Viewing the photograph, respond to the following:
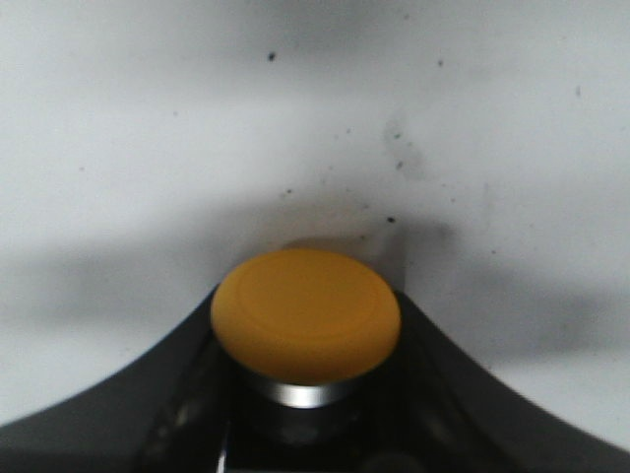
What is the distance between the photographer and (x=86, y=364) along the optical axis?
0.125 m

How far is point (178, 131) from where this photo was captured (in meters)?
0.102

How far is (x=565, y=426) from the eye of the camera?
6.9 centimetres

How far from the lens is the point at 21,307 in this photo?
118 millimetres

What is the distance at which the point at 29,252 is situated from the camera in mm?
113

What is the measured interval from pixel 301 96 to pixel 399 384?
61mm

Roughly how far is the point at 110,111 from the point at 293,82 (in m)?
0.038

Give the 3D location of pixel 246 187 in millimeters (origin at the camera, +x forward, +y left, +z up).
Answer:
(107, 15, 6)

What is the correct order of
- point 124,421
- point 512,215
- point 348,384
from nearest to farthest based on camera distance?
point 124,421 < point 348,384 < point 512,215

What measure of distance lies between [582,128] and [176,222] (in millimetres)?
91

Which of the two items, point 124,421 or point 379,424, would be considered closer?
point 124,421

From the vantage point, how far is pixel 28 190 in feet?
0.351

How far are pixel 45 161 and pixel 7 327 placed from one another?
0.046 m

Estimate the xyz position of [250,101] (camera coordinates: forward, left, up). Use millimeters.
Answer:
(100, 14, 23)

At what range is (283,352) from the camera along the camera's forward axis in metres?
0.088

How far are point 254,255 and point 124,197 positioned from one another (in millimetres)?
32

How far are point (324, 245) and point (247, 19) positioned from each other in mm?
51

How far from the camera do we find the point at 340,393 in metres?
0.091

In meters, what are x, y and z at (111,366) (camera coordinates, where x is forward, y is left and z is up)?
(0.125, 0.053, -0.039)

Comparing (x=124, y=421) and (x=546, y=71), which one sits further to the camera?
(x=546, y=71)

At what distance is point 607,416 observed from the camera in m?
0.134

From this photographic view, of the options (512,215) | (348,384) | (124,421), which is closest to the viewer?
(124,421)

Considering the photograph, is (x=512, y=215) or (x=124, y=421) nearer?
(x=124, y=421)
